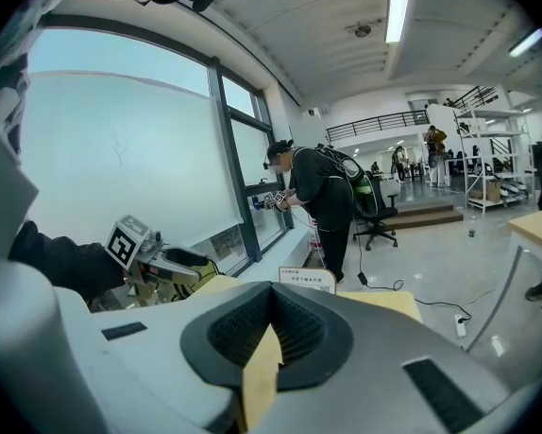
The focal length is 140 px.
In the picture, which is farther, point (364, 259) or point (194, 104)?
point (364, 259)

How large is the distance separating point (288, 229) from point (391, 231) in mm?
1587

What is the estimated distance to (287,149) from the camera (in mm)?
1100

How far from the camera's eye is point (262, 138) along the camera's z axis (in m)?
1.688

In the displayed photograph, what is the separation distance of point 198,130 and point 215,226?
2.562 ft

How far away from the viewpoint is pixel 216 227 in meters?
1.080

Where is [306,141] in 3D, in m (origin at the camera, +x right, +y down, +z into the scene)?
(0.459, -0.985, 1.688)

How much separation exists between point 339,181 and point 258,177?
2.969 ft

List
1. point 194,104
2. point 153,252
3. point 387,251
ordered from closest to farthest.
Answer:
point 153,252
point 194,104
point 387,251

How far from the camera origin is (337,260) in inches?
47.12

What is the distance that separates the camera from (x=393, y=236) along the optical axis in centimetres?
163.5

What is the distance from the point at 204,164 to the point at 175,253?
93.6cm

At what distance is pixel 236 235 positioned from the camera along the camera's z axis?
4.212 ft

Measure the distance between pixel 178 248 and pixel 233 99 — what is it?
183.9cm

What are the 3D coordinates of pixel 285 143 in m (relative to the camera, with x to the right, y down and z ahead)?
(0.119, -0.606, 1.084)

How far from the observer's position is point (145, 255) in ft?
0.682

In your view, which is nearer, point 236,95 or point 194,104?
point 194,104

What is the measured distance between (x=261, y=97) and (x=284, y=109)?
0.434m

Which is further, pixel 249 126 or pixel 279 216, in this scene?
pixel 279 216

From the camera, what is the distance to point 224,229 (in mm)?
1120

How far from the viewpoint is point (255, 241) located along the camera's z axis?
1296 millimetres

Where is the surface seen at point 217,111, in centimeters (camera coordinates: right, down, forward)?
(-49.5, -97.2, 108.4)

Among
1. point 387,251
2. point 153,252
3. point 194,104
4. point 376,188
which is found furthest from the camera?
point 376,188
